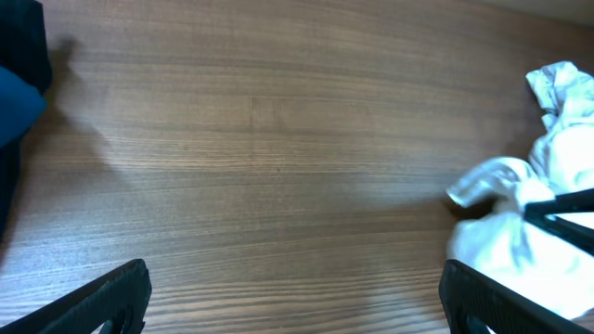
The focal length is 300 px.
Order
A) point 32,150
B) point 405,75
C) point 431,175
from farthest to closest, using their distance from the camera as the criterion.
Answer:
point 405,75 → point 431,175 → point 32,150

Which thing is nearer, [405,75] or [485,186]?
[485,186]

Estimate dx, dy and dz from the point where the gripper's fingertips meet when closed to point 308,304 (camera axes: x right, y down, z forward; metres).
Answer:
(0.013, 0.109, 0.218)

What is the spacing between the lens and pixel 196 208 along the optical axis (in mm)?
315

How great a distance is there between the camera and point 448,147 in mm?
449

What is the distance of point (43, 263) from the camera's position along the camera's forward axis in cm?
26.1

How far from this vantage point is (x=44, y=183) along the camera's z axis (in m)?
0.284

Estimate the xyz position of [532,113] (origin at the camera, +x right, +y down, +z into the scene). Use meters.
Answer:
(0.423, -0.098, 0.537)

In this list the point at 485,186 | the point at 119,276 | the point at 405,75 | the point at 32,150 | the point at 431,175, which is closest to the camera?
the point at 119,276

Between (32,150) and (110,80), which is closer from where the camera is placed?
(32,150)

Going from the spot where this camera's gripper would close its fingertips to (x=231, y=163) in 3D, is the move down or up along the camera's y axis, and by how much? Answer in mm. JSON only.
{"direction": "up", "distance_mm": 38}

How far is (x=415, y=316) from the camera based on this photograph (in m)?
0.341

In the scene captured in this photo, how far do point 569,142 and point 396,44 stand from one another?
29.1cm

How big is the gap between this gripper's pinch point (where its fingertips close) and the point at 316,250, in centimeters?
24.8

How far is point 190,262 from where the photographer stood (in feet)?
0.970

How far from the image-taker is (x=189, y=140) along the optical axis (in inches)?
13.36

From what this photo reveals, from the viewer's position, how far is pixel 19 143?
284mm

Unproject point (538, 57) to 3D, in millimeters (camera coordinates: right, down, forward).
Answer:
(494, -227, 609)

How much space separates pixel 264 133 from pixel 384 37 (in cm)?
28.1

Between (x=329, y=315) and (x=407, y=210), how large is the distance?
0.165 metres

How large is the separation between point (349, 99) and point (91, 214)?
0.336 m

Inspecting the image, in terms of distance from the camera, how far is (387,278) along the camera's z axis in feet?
1.141

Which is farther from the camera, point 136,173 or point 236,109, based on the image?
point 236,109

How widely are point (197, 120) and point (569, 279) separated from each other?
1.442 feet

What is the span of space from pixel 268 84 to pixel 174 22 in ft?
0.482

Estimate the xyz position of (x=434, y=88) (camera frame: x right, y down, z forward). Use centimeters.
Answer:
(22.3, -12.8, 48.6)

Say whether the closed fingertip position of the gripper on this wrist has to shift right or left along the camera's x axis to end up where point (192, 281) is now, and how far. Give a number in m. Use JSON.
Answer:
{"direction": "left", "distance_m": 0.100}
